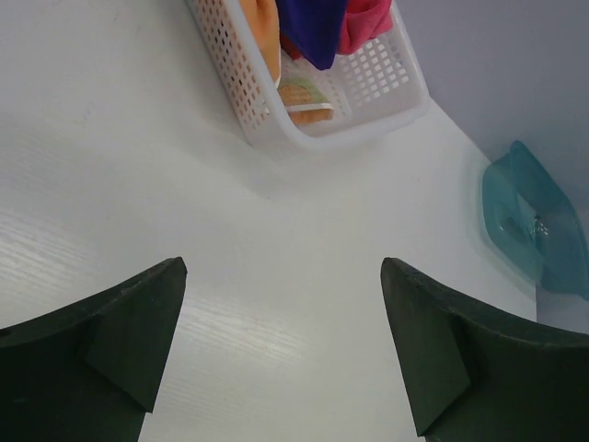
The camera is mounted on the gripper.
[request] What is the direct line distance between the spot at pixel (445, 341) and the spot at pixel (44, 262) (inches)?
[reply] Roughly 11.2 in.
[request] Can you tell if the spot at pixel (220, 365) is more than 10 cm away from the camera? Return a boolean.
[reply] True
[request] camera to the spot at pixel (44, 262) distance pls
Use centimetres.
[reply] Roughly 26.3 cm.
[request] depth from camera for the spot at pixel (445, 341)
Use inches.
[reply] Roughly 3.5 in.
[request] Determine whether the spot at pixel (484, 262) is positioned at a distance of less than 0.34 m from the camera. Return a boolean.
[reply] False
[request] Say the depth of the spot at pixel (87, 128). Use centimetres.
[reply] Roughly 29.9 cm.
